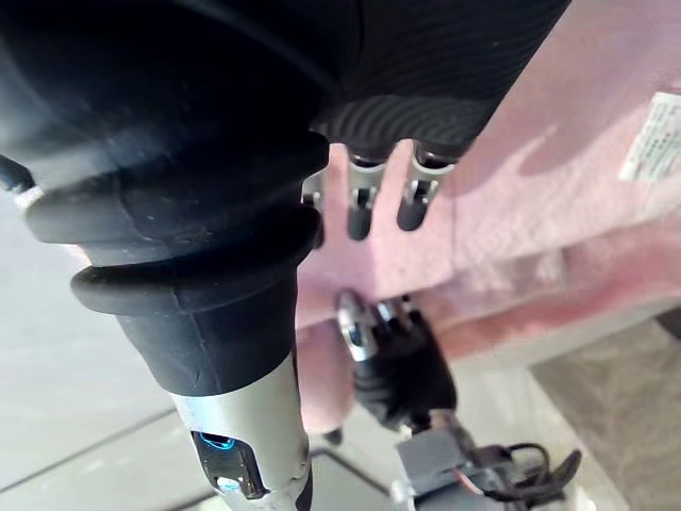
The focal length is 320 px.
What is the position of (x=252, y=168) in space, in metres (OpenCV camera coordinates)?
(-0.013, -0.016, 0.053)

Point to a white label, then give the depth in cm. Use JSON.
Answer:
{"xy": [653, 150], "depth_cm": 19.4}

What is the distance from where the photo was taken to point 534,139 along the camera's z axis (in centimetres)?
19.0

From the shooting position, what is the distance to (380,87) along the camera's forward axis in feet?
0.238

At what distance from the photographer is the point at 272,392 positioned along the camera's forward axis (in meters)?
0.101

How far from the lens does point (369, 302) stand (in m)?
0.264

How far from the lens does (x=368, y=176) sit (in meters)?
0.136

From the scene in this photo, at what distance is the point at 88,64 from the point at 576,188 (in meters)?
0.261

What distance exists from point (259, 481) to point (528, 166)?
0.737 ft

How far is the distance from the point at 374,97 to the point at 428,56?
1.6 cm

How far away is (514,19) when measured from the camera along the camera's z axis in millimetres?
58

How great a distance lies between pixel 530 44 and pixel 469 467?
9.60 inches

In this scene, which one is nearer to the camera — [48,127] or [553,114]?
[48,127]

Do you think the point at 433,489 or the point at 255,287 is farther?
the point at 433,489

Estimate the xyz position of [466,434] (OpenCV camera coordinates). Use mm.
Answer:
(100, 122, 236)

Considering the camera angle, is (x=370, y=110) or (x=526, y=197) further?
(x=526, y=197)

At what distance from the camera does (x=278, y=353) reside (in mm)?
89

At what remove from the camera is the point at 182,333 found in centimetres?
7.1
